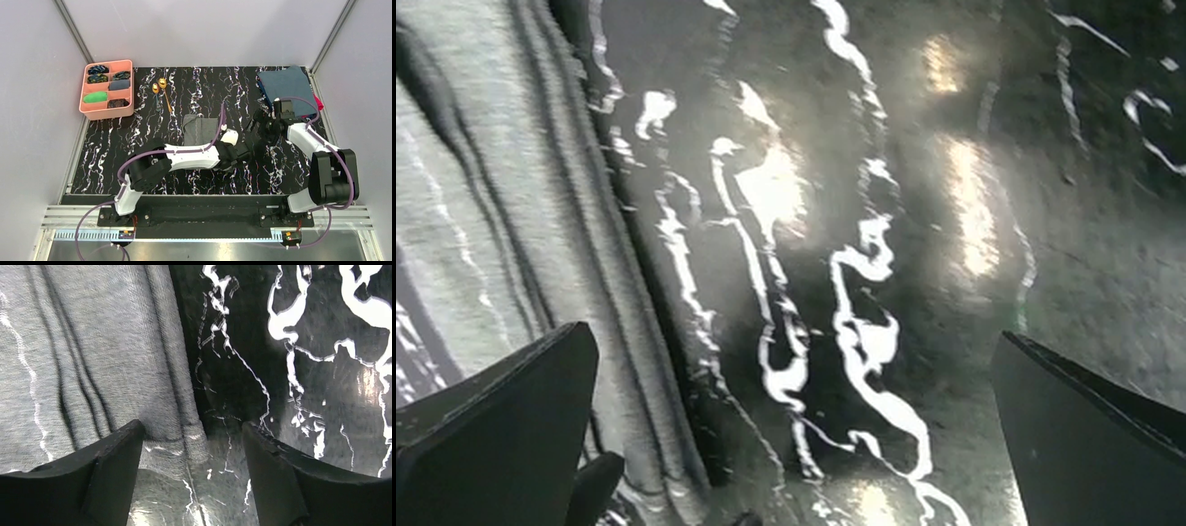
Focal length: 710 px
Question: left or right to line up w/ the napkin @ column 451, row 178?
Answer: left

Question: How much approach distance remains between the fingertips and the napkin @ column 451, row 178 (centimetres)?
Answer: 13.9 cm

